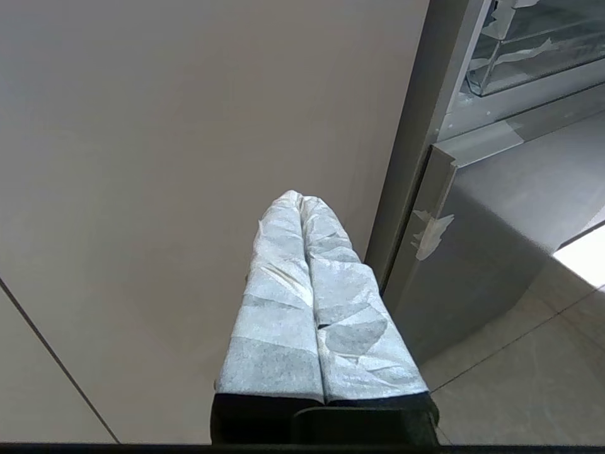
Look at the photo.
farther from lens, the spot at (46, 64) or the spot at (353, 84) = spot at (353, 84)
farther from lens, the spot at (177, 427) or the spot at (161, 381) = spot at (177, 427)
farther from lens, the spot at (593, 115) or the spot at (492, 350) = spot at (492, 350)
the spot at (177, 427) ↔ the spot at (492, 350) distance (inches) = 40.9
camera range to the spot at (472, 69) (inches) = 23.6
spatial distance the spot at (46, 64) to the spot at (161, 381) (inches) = 17.5
